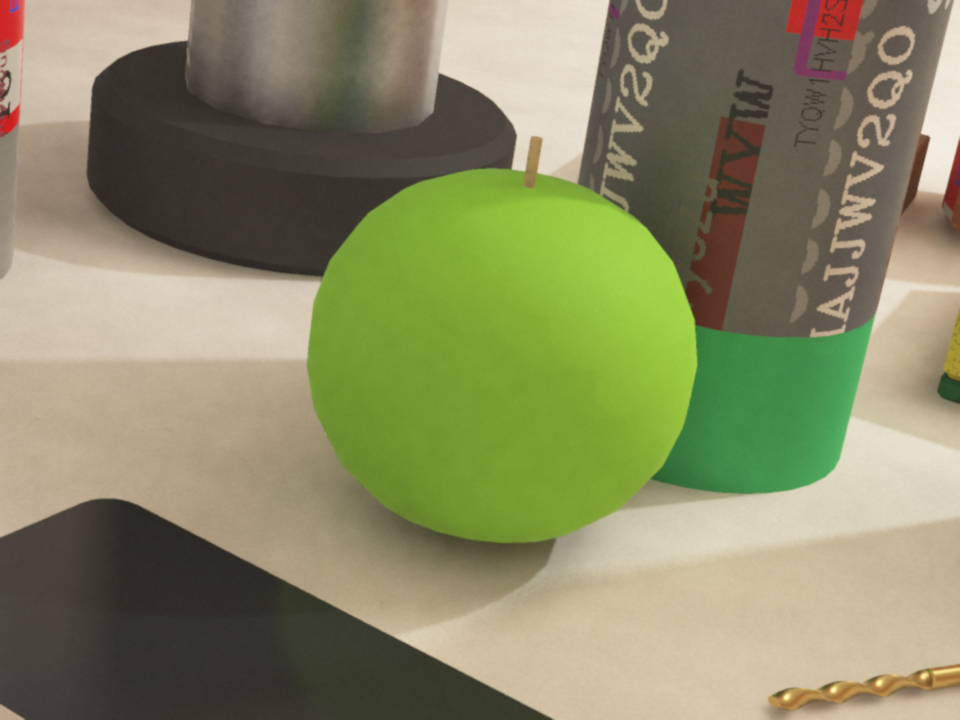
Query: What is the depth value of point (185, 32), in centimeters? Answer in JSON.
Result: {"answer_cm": 73.8}
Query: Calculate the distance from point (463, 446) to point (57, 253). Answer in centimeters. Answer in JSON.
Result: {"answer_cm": 19.4}
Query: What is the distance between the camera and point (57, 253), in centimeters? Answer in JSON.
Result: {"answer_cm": 50.6}
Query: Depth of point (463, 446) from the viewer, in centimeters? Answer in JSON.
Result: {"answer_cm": 35.4}
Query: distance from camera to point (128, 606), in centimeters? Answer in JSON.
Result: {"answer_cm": 33.5}
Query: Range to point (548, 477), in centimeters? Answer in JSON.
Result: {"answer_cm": 35.8}
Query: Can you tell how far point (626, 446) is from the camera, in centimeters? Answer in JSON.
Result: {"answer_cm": 36.3}
